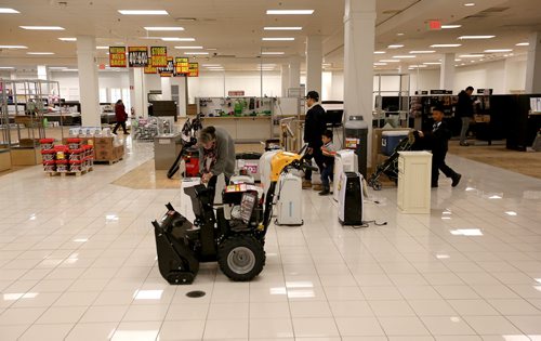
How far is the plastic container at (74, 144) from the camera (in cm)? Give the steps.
Edge pixels: (66, 143), (81, 143)
True span: about 34.4 cm
Span in pixels = 81 - 66 = 15 px
Focal length: about 470 px
Depth = focal length * true span / span in pixels = 470 * 34.4 / 15 = 1077.9 cm
